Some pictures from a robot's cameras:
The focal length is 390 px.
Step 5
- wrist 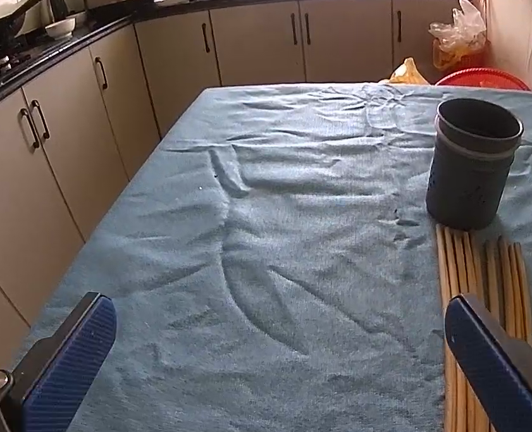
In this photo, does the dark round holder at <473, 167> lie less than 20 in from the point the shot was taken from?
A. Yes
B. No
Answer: A
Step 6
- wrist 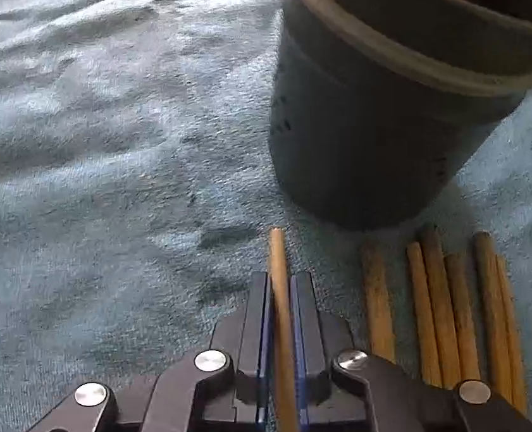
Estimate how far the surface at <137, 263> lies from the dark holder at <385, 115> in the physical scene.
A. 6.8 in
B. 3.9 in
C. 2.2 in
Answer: B
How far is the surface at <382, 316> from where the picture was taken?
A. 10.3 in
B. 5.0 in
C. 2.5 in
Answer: B
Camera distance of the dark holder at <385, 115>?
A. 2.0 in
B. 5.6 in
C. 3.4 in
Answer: C
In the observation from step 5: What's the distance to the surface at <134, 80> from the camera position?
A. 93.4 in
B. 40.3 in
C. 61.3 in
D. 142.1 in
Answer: C
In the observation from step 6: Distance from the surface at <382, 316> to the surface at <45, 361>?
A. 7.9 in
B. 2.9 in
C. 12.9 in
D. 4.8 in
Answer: D
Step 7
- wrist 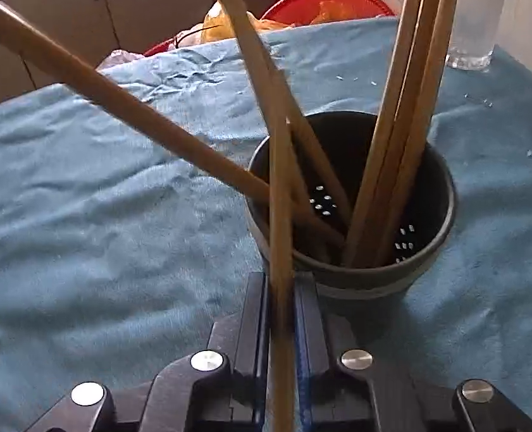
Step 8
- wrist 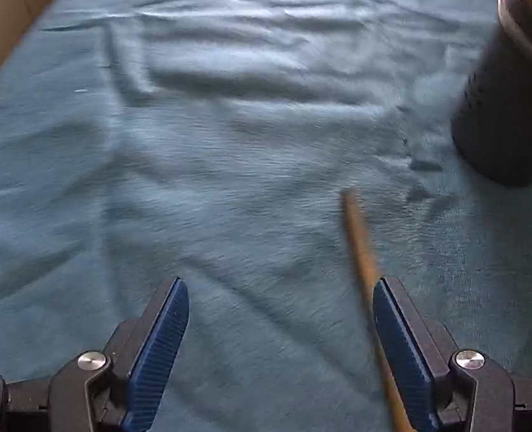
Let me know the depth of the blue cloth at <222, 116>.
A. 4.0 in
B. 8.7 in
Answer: B
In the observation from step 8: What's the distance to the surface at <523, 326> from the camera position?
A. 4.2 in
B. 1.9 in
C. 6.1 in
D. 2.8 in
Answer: C
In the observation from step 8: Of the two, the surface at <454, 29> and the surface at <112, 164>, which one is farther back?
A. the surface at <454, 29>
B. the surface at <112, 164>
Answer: A
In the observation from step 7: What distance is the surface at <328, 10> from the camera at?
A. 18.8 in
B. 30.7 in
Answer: B
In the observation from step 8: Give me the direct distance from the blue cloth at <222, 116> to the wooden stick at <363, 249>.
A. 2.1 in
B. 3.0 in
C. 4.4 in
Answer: C
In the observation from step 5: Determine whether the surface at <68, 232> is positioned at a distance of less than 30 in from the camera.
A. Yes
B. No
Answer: B
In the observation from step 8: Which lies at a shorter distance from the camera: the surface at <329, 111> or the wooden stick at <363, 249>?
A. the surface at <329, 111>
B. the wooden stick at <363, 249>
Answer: B
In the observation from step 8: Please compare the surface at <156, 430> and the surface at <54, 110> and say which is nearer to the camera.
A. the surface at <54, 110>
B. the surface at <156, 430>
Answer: B
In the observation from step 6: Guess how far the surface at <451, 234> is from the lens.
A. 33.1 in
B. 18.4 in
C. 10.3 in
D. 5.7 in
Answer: D
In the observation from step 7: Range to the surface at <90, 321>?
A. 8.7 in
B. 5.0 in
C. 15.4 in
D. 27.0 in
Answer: A
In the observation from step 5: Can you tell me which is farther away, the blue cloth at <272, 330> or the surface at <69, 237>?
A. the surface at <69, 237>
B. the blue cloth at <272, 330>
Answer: A
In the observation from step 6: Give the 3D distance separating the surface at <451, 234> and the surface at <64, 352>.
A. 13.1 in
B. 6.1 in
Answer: B
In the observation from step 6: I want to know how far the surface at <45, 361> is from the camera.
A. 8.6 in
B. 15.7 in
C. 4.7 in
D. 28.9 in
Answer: C
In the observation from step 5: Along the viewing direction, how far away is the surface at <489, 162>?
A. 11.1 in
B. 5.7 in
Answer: A
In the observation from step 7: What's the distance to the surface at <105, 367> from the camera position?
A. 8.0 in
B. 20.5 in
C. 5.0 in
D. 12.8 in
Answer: A
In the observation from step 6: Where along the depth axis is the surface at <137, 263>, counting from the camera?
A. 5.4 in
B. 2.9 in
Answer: A
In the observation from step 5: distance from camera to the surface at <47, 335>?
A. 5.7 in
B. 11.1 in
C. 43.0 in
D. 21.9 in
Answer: B
